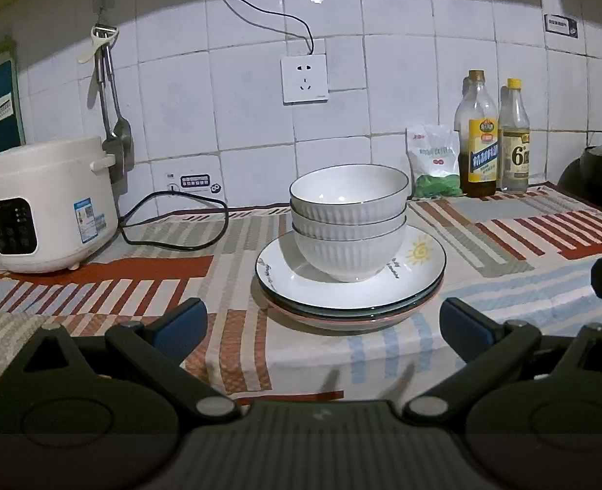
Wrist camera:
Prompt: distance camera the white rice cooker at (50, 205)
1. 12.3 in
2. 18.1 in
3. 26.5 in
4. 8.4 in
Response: 2

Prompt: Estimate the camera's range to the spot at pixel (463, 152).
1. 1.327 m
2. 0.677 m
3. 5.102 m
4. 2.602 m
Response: 2

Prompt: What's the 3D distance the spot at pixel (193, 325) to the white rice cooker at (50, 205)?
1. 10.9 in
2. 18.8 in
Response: 2

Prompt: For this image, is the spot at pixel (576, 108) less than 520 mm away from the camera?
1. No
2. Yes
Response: 1

